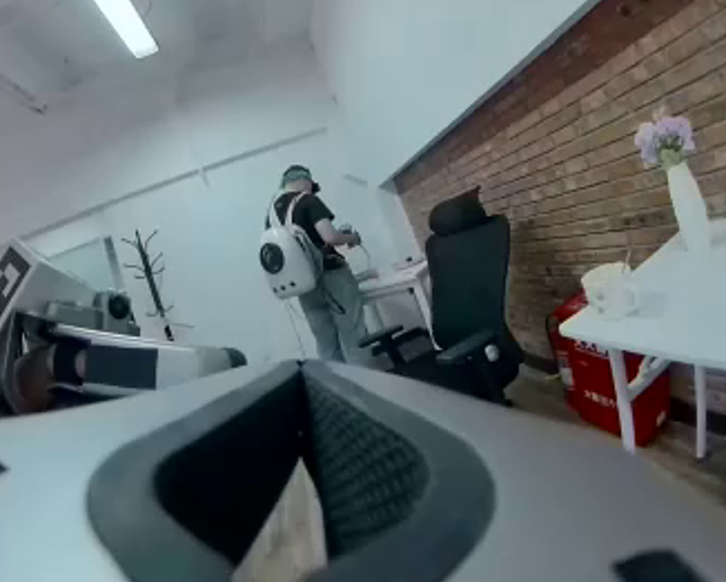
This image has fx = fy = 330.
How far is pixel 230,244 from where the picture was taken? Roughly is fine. about 115 inches
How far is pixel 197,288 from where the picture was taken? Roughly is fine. about 114 inches
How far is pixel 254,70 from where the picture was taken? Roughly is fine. about 109 inches
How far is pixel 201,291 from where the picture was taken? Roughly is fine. about 115 inches
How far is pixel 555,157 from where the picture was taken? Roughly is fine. about 48 inches
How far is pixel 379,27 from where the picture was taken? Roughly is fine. about 64 inches
